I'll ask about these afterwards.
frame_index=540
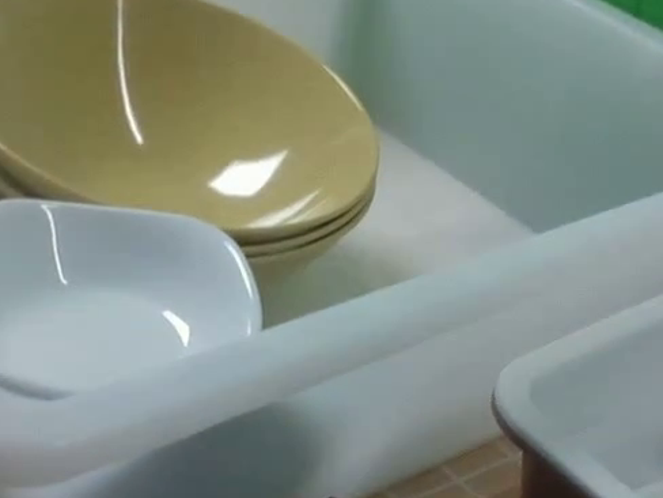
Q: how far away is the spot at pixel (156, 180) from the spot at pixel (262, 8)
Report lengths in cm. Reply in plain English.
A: distance from the spot at pixel (262, 8) to the spot at pixel (156, 180) is roughly 24.8 cm
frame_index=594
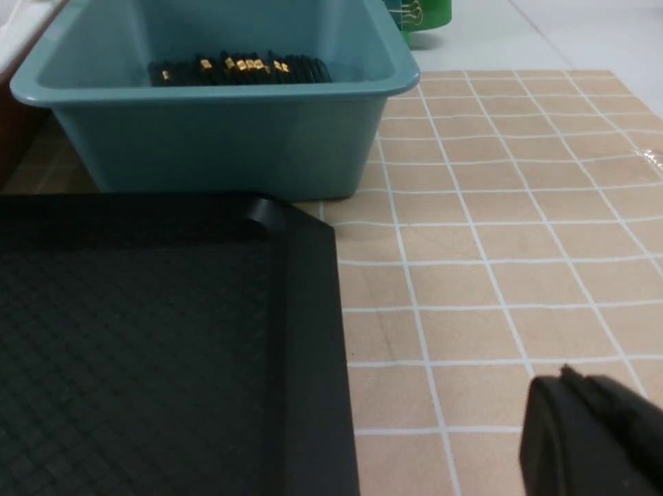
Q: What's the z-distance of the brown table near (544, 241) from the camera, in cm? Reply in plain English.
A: The distance between the lens and the brown table near (544, 241) is 40.6 cm.
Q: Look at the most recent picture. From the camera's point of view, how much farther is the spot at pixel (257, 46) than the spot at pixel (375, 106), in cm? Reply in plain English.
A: From the viewpoint, the spot at pixel (257, 46) is farther than the spot at pixel (375, 106) by approximately 23.6 cm.
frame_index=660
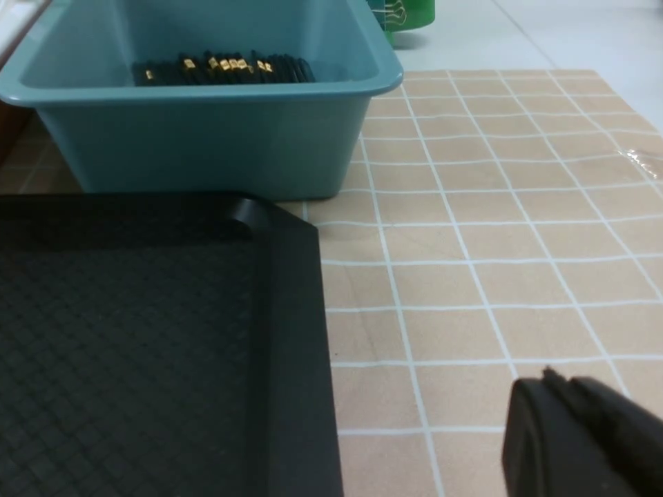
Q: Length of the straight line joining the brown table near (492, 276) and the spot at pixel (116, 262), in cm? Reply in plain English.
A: A straight line from the brown table near (492, 276) to the spot at pixel (116, 262) would be 22.5 cm long.
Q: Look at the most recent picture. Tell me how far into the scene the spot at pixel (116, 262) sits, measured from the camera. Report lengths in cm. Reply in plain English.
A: The distance between the lens and the spot at pixel (116, 262) is 37.2 cm.
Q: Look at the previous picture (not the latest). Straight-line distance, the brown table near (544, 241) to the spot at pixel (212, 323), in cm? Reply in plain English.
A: The 3D distance between the brown table near (544, 241) and the spot at pixel (212, 323) comes to 21.9 cm.
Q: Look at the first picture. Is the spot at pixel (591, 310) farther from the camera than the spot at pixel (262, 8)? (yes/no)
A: no
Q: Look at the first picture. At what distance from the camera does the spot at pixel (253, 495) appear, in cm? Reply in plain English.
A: Looking through the camera, the spot at pixel (253, 495) is about 51.0 cm away.
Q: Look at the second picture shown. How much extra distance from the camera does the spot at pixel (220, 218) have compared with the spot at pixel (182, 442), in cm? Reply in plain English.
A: The depth gap between the spot at pixel (182, 442) and the farther spot at pixel (220, 218) is 13.5 cm.
